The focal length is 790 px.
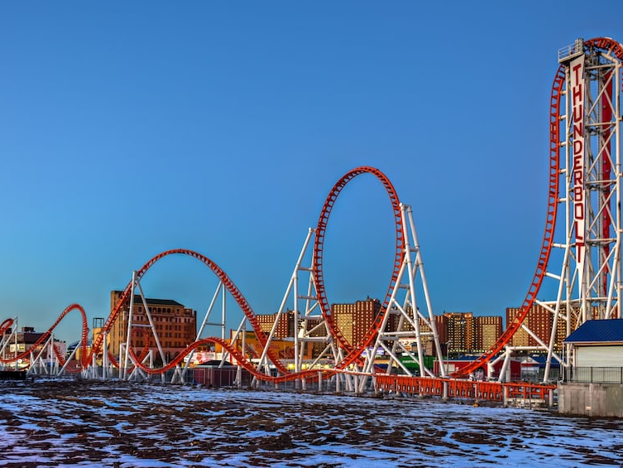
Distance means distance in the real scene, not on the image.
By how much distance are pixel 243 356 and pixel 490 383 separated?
986 inches

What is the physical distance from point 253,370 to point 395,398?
55.1 feet

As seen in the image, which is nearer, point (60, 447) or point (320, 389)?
point (60, 447)

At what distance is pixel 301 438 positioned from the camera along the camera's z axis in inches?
850

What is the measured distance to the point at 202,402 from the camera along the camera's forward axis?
3661cm

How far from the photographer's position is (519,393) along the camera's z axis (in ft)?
128

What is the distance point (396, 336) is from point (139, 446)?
1125 inches

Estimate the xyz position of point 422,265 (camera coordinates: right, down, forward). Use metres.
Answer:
(6.37, 1.81, 45.48)

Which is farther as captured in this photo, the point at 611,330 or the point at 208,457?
the point at 611,330

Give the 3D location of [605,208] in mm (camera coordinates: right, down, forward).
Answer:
(15466, -1349, 41671)

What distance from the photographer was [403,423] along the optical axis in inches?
1023

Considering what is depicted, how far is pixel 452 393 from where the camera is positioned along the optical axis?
4082 centimetres

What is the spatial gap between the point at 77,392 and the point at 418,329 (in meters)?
20.0

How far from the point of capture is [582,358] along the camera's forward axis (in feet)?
110

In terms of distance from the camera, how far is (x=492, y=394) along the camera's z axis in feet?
124

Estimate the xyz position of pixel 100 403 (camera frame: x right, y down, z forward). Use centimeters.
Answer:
(-936, 753, 3519)

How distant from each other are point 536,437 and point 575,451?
2.73 metres

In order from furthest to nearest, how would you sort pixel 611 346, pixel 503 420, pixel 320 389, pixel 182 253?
pixel 182 253 > pixel 320 389 > pixel 611 346 > pixel 503 420

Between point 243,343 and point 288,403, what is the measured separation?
1095 inches

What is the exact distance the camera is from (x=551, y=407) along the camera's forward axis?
111 ft

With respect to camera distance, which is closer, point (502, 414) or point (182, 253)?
point (502, 414)

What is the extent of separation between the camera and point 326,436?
72.1ft

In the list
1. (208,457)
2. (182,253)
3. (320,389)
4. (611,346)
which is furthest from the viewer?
(182,253)
